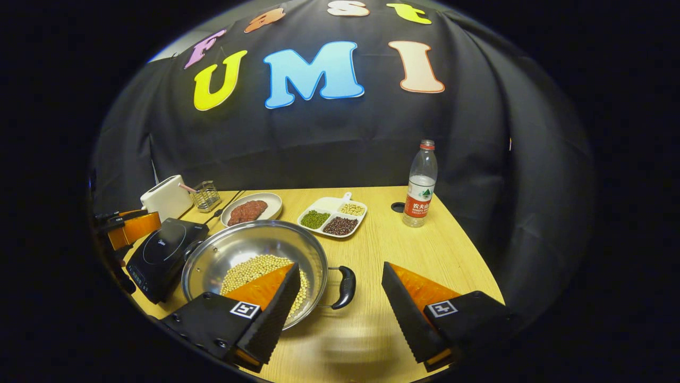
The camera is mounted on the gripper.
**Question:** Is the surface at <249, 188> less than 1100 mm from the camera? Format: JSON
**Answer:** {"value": true}

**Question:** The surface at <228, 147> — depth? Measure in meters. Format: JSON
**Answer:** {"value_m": 0.589}

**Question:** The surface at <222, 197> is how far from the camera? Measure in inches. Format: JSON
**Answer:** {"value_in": 24.1}

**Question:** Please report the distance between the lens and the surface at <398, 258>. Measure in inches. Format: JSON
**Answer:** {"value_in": 12.2}

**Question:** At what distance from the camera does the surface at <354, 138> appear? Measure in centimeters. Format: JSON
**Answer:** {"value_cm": 55.8}

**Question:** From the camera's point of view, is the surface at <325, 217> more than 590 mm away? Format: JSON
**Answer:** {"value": false}

